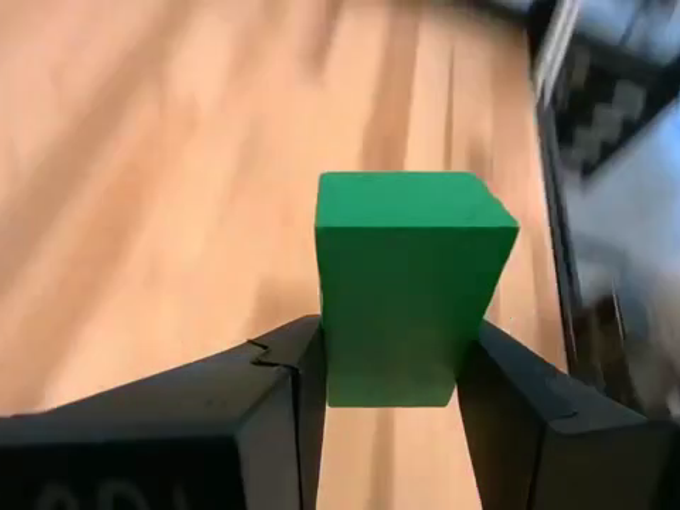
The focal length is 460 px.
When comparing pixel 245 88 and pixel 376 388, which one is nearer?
pixel 376 388

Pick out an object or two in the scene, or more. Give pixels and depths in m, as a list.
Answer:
- green block (411, 284): 0.084 m

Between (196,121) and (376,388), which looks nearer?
(376,388)

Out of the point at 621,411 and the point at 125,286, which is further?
the point at 125,286

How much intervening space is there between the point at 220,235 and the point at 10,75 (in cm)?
21.5

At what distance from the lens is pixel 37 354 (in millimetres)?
256

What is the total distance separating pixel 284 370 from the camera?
0.071 meters

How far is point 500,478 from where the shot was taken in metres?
0.076

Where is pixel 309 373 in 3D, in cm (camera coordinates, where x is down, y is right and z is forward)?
(2.1, -0.5, 8.0)

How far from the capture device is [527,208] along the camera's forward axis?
1.424ft

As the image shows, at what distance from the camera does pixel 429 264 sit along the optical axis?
0.081 metres

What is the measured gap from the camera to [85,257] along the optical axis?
0.294m

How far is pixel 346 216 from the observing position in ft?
0.261

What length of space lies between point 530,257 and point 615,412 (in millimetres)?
364

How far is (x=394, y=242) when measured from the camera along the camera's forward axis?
0.257ft

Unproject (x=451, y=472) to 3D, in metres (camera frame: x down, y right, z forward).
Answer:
(0.134, 0.069, 0.279)

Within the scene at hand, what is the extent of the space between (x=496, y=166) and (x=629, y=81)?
1.020ft

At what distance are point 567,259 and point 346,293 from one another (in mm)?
381
